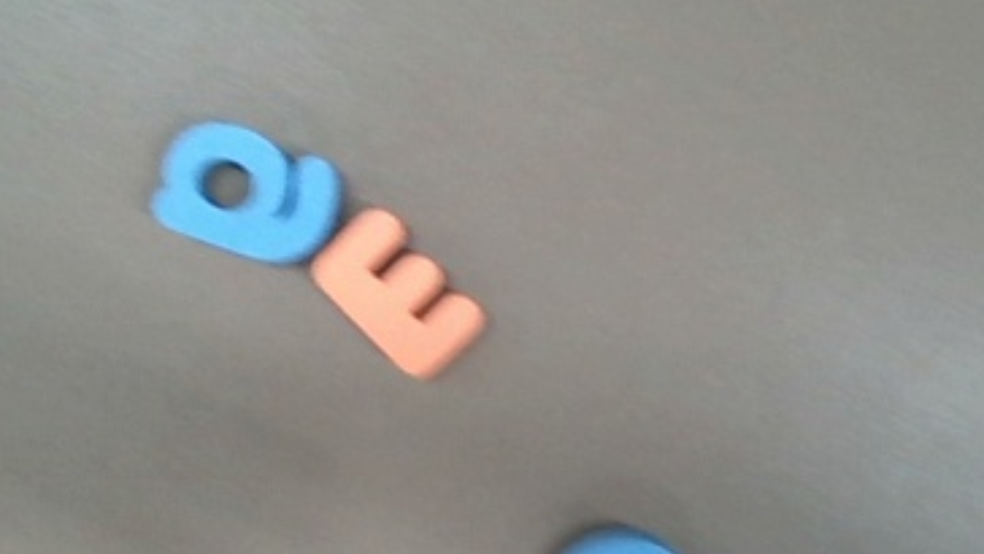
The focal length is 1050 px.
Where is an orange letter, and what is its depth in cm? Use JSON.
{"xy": [417, 325], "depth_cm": 21.2}
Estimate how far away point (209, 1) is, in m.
0.207
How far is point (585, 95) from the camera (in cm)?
21.6
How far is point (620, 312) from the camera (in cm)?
22.3
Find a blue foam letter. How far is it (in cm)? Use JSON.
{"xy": [290, 209], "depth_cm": 20.8}
